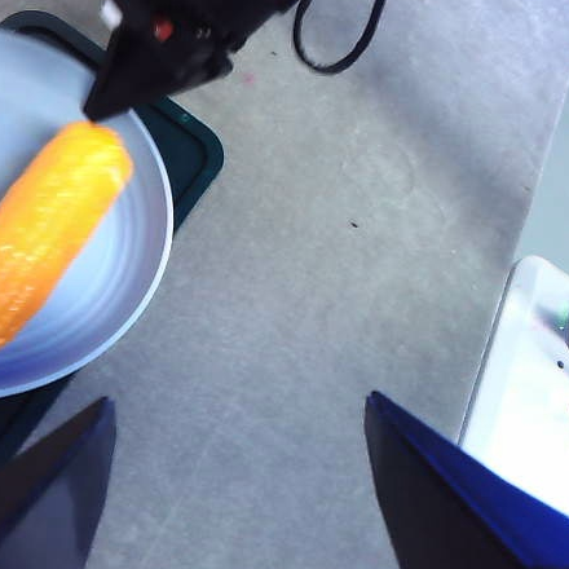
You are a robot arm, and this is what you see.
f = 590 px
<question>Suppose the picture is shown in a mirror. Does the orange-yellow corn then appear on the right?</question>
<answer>Yes.</answer>
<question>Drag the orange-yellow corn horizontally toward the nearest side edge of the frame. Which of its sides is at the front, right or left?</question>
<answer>Left.</answer>
